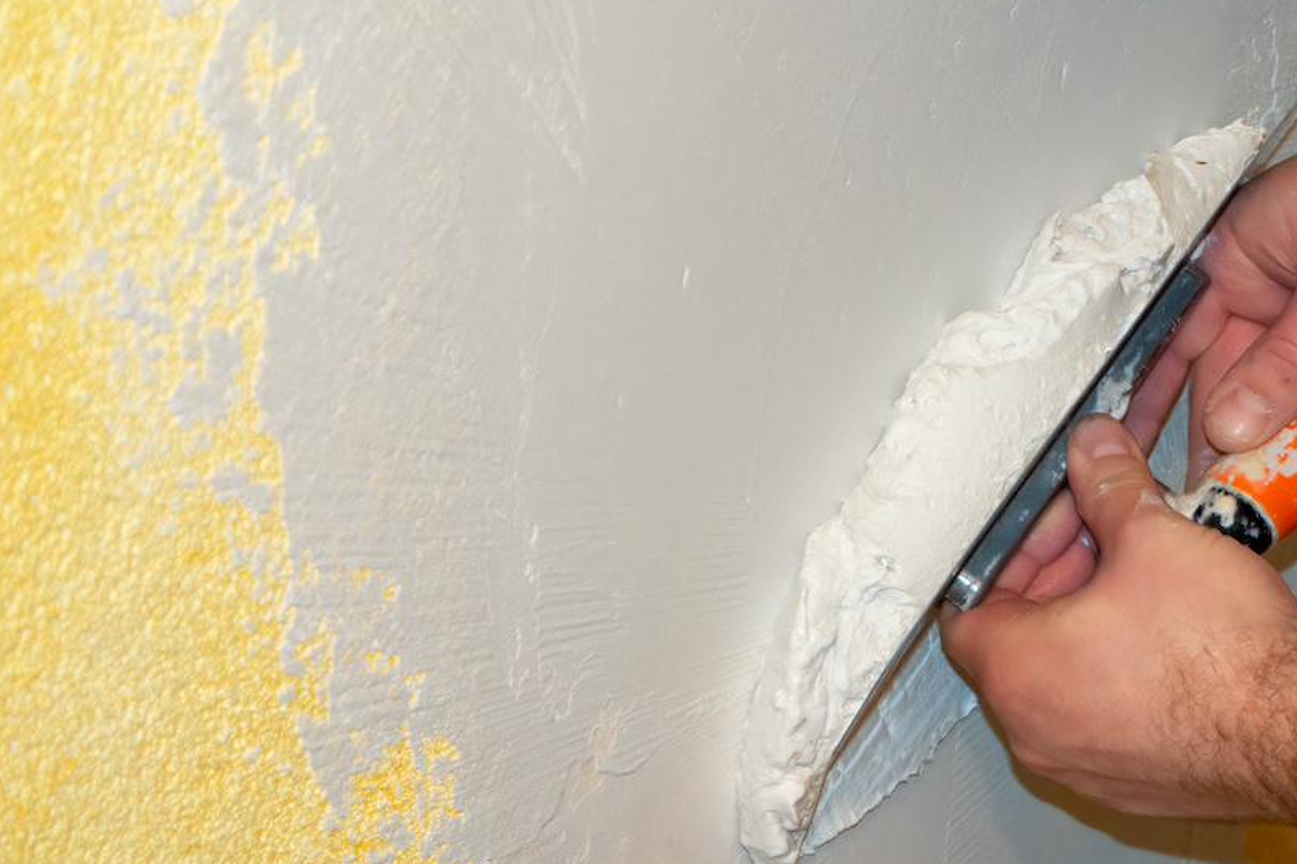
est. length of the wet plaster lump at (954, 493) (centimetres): 31.2
